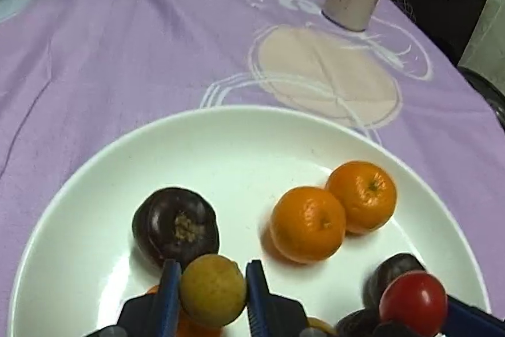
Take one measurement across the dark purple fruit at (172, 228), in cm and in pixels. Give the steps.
Real span ~ 4.0 cm
Edge pixels: (138, 246), (213, 208)
Span in pixels = sqrt((213 - 138)**2 + (246 - 208)**2) = 84 px
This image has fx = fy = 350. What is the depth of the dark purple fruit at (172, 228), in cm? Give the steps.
Depth = focal length * real span / span in pixels = 350 * 4.0 / 84 = 16.7 cm
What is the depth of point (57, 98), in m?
0.239
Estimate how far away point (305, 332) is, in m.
0.079
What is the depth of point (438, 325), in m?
0.110
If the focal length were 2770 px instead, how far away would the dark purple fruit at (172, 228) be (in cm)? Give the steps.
Depth = focal length * real span / span in pixels = 2770 * 4.0 / 84 = 131.9 cm
